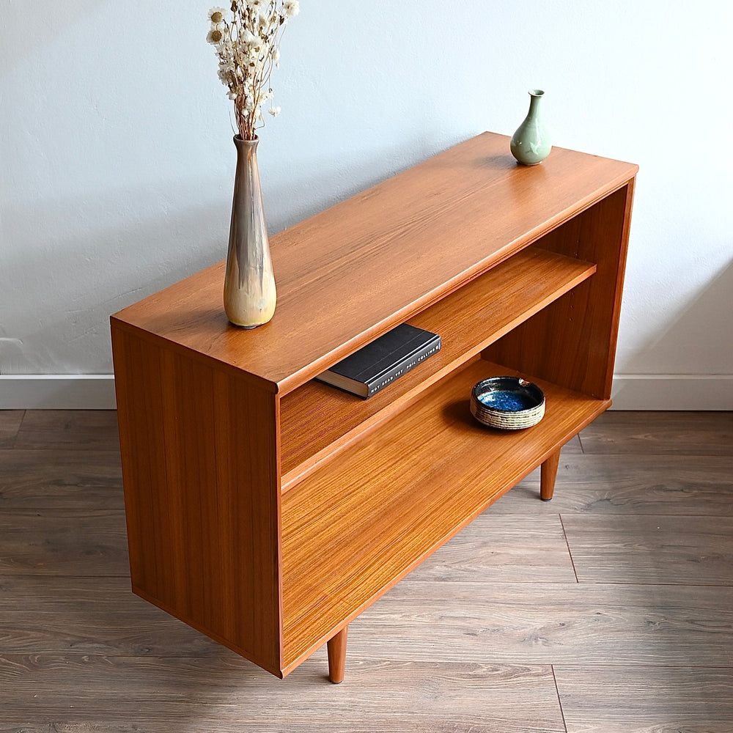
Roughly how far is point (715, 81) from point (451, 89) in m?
0.66

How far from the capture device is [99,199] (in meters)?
2.45

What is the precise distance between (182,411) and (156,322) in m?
0.15

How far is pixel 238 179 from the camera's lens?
142 cm

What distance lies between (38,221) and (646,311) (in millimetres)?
1660

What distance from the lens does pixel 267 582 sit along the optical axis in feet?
5.20

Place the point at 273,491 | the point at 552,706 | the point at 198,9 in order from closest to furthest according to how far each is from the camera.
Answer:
the point at 273,491 < the point at 552,706 < the point at 198,9

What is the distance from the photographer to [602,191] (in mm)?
2049

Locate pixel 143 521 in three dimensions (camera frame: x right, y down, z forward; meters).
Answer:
(-0.40, 0.28, 1.74)

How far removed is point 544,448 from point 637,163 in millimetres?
813

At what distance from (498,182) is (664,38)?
2.09ft

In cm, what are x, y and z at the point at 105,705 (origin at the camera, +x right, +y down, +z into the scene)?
(-50, 65, 184)

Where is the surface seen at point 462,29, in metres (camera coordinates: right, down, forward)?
(0.23, -0.80, 2.30)

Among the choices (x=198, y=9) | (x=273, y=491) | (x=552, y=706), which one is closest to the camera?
(x=273, y=491)

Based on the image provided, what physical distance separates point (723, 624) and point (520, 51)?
1.40 m

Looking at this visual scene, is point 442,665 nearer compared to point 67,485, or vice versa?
point 442,665

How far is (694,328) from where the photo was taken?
2736 mm

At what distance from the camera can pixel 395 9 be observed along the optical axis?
2.26 meters

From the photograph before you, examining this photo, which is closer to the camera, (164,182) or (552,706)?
(552,706)

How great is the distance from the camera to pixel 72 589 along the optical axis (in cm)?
212

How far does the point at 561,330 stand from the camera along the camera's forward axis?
244cm

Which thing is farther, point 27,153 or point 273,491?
point 27,153

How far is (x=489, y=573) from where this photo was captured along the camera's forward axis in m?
2.20
